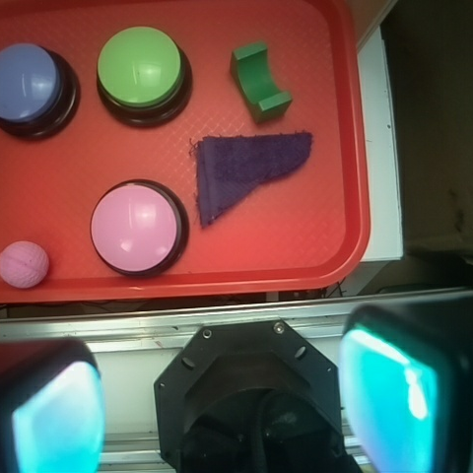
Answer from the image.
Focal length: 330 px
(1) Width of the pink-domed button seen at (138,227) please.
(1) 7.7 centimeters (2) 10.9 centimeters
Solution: (1) 7.7 centimeters
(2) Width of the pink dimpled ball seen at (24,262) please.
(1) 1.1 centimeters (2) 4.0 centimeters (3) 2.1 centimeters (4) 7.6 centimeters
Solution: (2) 4.0 centimeters
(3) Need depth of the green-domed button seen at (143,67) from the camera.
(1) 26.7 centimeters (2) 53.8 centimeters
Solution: (1) 26.7 centimeters
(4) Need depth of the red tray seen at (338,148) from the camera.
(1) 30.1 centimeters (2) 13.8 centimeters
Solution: (1) 30.1 centimeters
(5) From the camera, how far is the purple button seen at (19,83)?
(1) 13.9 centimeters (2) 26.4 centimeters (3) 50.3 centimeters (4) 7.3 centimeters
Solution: (2) 26.4 centimeters
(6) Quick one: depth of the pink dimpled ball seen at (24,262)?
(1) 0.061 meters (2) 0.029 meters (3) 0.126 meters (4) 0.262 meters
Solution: (4) 0.262 meters
